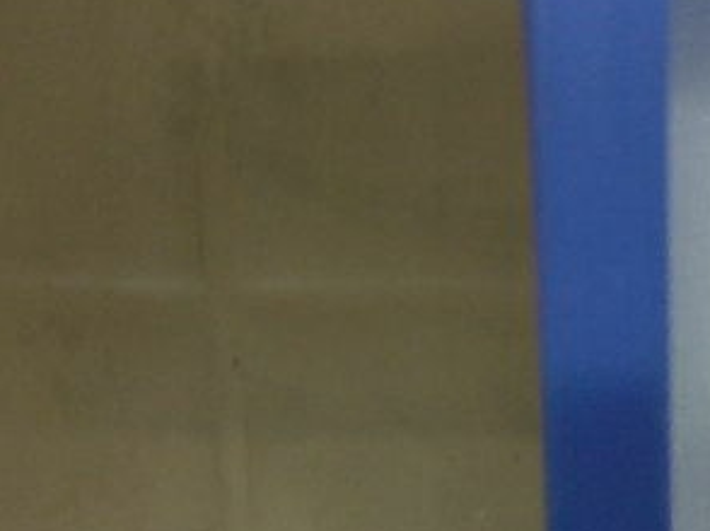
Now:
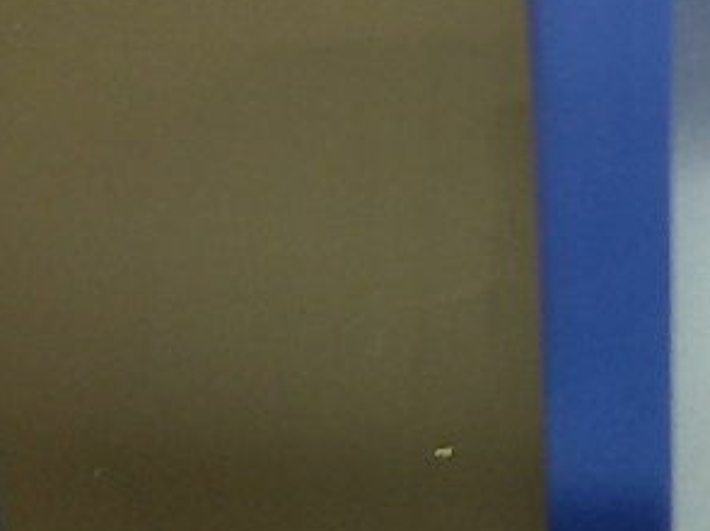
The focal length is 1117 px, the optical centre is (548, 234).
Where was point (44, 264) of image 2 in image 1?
out of view
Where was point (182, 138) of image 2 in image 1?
out of view
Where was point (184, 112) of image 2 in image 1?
out of view
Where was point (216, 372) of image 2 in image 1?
out of view
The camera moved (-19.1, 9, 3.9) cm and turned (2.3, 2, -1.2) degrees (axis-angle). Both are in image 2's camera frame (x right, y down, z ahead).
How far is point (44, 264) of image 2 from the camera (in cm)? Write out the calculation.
Same point in image 1: out of view, so can't triangulate
Estimated depth ≈ 31.3 cm
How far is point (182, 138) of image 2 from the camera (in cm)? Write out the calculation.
Same point in image 1: out of view, so can't triangulate
Estimated depth ≈ 30.6 cm
